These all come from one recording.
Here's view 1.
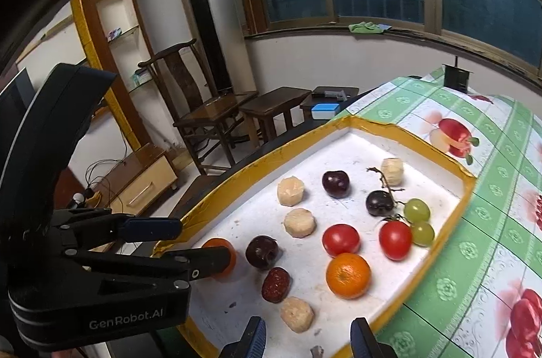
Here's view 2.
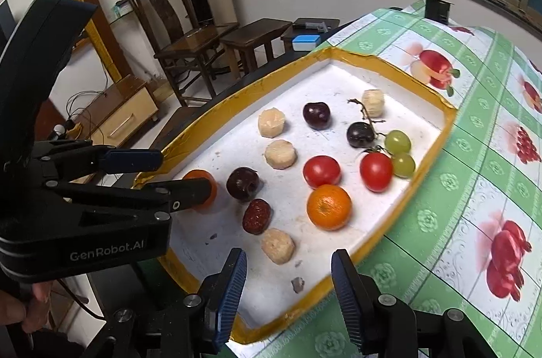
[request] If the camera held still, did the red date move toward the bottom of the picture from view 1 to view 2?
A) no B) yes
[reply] A) no
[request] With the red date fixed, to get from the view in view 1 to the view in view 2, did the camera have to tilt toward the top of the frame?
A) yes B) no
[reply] B) no
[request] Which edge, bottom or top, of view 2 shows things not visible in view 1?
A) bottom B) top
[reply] A) bottom
